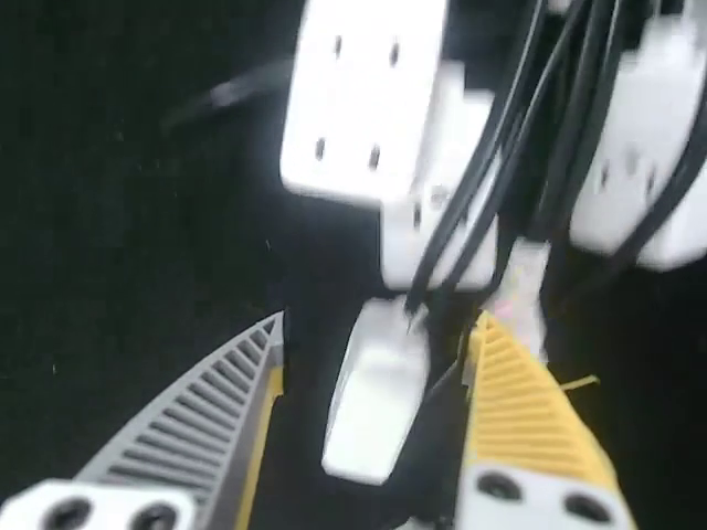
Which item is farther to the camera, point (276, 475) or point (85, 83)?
point (276, 475)

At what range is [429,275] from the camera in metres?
0.12

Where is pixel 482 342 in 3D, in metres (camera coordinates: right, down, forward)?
(0.032, 0.019, 0.115)

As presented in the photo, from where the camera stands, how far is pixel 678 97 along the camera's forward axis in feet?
0.38

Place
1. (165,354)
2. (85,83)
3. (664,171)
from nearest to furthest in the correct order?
(664,171) → (85,83) → (165,354)

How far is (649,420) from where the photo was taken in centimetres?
17.3

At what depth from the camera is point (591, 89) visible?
12.6 cm

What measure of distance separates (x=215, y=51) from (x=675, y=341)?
169mm

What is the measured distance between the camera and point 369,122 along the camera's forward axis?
11.3 cm

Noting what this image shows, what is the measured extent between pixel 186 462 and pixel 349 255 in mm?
91

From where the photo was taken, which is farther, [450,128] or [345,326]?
[345,326]

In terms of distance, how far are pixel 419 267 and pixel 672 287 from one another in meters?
0.09

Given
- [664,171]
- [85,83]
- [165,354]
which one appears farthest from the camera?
[165,354]

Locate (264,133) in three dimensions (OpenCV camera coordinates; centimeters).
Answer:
(-2.3, -3.8, 15.1)

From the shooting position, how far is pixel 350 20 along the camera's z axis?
0.363 ft

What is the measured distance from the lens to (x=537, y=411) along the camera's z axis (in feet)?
0.30

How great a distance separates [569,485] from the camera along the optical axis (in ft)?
0.24

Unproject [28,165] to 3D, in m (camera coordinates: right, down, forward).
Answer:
(-0.098, -0.029, 0.159)

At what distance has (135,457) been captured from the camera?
8.2 cm

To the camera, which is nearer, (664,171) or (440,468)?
(664,171)

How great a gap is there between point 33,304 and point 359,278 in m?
0.11

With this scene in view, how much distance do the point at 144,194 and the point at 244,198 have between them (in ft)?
0.10

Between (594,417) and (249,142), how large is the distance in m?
0.15
